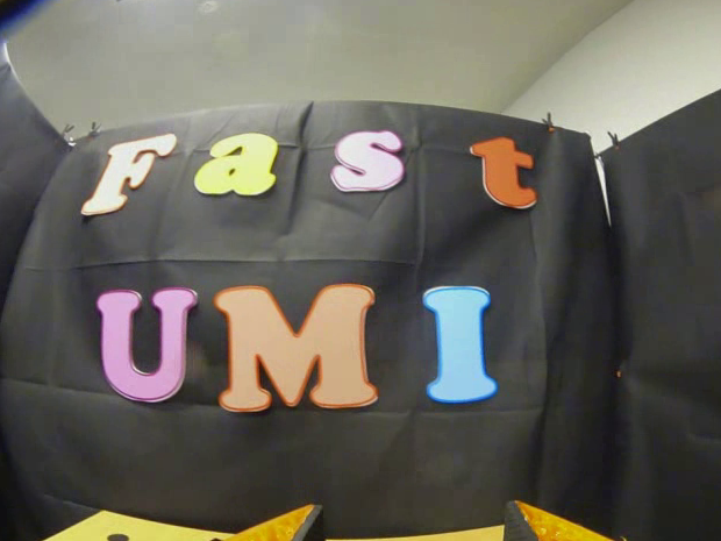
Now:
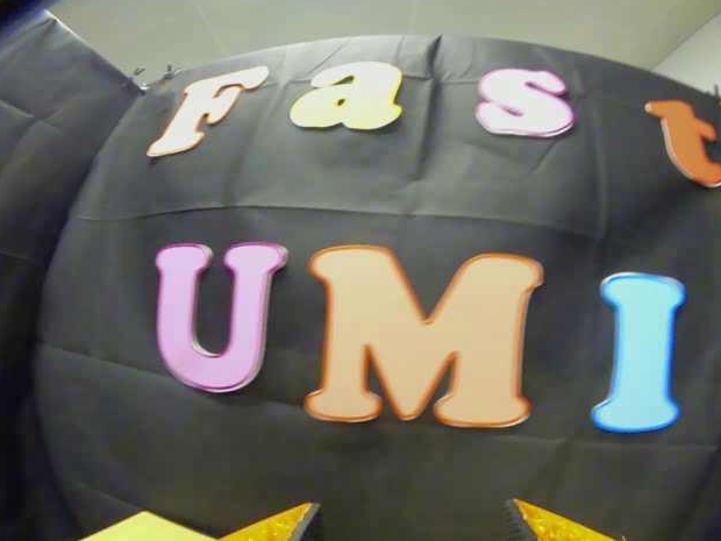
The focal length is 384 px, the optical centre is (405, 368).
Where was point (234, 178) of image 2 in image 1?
[154, 236]
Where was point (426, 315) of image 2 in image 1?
[296, 331]
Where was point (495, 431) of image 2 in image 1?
[356, 409]
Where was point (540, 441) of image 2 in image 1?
[391, 415]
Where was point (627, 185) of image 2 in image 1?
[442, 220]
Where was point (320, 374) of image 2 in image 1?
[227, 378]
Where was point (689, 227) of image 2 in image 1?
[497, 244]
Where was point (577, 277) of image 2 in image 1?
[404, 293]
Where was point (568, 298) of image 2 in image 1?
[398, 309]
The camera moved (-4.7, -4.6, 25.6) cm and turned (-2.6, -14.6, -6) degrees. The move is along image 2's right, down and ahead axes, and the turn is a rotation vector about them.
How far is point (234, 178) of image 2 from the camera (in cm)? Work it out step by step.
Match in image 1: (154, 236)
Lens distortion: too large to triangulate
Depth by eye ≈ 59.9 cm
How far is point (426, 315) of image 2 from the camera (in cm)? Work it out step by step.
Match in image 1: (296, 331)
Lens distortion: too large to triangulate
Depth by eye ≈ 56.3 cm
